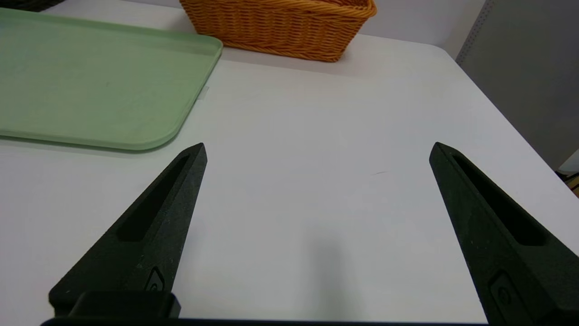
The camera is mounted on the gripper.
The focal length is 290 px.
Tell me how much more distant the orange basket at column 280, row 22 is than the tray at column 90, row 81. Use millimetres.
~80 millimeters.
Work out how far point column 355, row 264 is from the camera's viewpoint. Use millimetres.
~205 millimeters.
Tell me the distance from the viewpoint to point column 91, row 135. Use millimetres.
~269 millimeters.
